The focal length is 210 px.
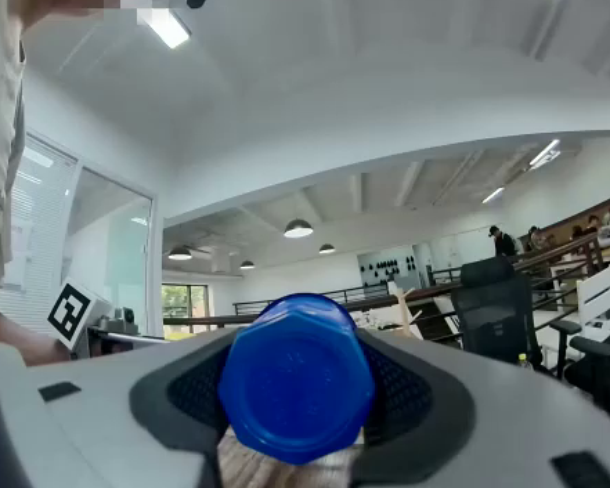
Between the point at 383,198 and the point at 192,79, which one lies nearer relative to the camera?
the point at 192,79

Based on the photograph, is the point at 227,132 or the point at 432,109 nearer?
the point at 432,109

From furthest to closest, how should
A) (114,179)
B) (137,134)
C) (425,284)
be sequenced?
1. (425,284)
2. (137,134)
3. (114,179)

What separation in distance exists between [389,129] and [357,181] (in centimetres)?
342.3

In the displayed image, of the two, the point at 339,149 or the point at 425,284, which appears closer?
the point at 339,149

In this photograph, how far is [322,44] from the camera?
5.996 ft

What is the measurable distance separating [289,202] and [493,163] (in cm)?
551.9

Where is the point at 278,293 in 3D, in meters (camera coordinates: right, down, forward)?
(-0.966, 1.843, 7.567)

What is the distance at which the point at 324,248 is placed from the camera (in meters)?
6.464

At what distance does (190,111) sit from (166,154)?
67.6 centimetres

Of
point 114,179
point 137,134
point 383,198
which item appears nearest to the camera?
point 114,179

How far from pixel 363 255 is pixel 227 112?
6684 millimetres

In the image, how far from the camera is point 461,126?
1.533 m

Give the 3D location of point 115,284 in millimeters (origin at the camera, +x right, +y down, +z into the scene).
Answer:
(-1855, 424, 1619)

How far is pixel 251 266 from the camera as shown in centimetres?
734.8

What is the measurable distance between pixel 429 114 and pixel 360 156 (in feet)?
2.892

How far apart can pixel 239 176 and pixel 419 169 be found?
4.364 metres

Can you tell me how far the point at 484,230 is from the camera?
223.77 inches

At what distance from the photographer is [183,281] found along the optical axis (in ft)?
18.223

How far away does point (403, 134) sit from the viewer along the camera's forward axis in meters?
1.674

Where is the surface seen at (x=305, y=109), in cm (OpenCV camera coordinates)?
(0.0, -146.1, 200.5)

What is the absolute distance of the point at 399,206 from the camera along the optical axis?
6.714 m

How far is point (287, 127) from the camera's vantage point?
2.020m
